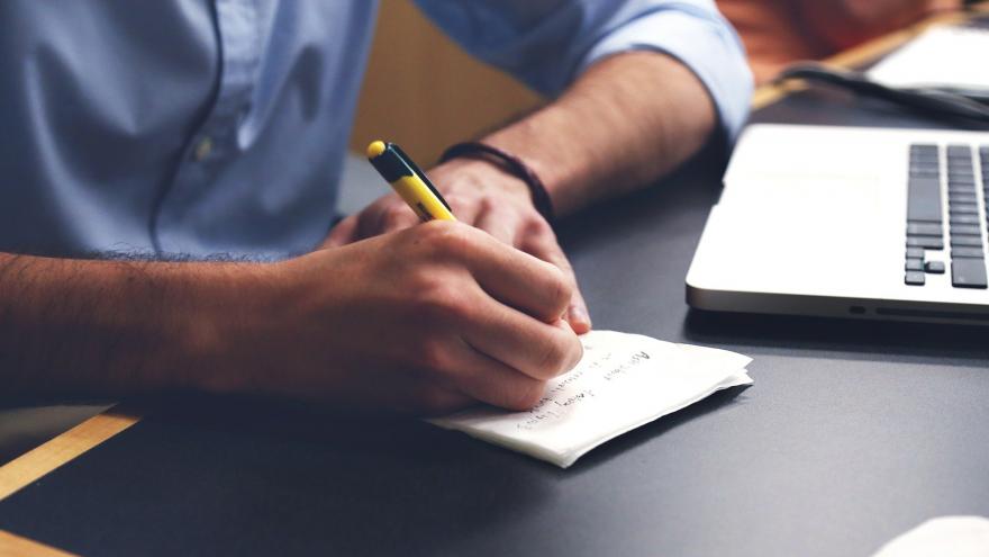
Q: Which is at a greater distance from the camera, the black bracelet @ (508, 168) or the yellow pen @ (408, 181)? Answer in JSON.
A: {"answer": "black bracelet"}
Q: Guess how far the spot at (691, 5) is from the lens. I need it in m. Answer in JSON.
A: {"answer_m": 1.162}
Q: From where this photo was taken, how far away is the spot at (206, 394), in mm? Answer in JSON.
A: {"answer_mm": 780}
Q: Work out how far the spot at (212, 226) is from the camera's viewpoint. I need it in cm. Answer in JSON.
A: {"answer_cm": 109.5}
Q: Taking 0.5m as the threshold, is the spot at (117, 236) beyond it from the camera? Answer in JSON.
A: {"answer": true}
